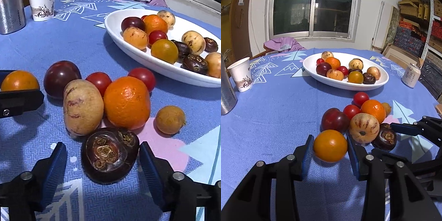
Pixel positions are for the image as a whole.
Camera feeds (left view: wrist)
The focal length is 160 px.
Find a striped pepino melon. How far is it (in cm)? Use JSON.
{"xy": [82, 106], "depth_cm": 11.2}
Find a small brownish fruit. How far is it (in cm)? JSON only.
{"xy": [170, 119], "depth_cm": 13.2}
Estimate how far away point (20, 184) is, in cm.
6.5
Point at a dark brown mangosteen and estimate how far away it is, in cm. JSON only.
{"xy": [109, 156], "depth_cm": 11.0}
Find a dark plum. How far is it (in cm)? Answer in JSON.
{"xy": [62, 78], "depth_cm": 14.2}
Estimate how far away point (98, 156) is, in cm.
11.0
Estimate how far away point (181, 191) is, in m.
0.06
